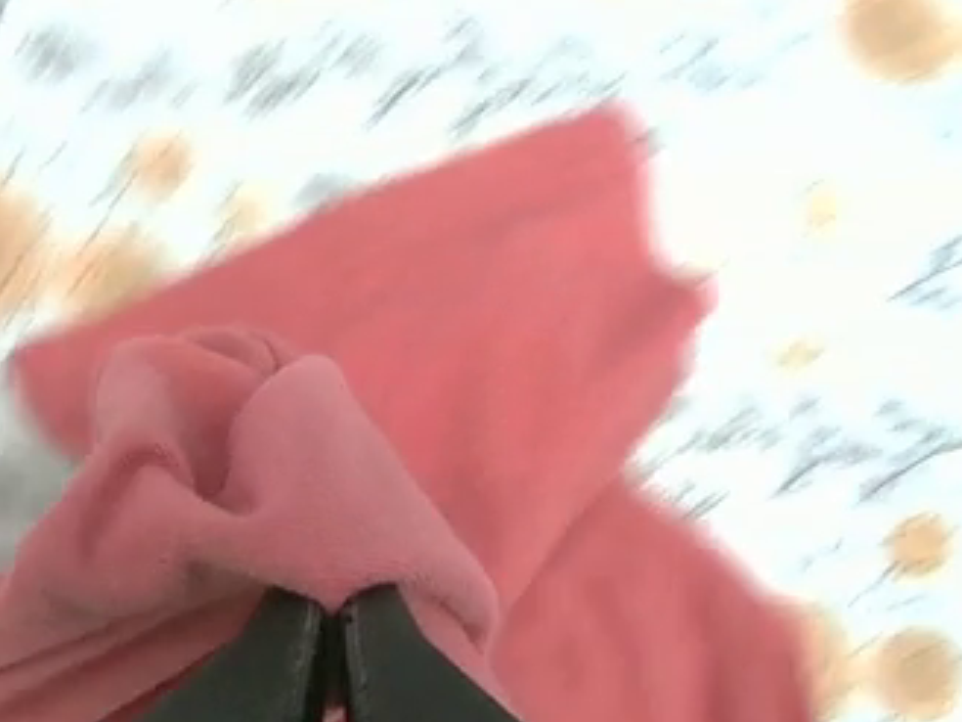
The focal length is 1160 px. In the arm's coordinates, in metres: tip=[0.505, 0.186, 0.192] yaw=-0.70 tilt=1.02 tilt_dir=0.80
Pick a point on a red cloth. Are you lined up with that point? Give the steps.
Red cloth: at (491, 312)
Spot straight below the gripper: (269, 579)
Error right in the image ≈ 0.063 m
Error up in the image ≈ 0.076 m
Image right, in the arm's axes = (cos(yaw), sin(yaw)) = (cos(-0.70), sin(-0.70)) = (0.765, -0.644)
Image up, in the arm's axes = (-sin(yaw), cos(yaw)) = (0.644, 0.765)
Move = error right * image right + error up * image up = 0.063 * (0.765, -0.644) + 0.076 * (0.644, 0.765) = (0.097, 0.018) m
Target = tip + move = (0.505, 0.186) + (0.097, 0.018) = (0.602, 0.204) m
Length of the move = sqrt(0.097^2 + 0.018^2) = 0.099 m
Lined up (within 0.02 m)? 0.099 >= 0.02, so no
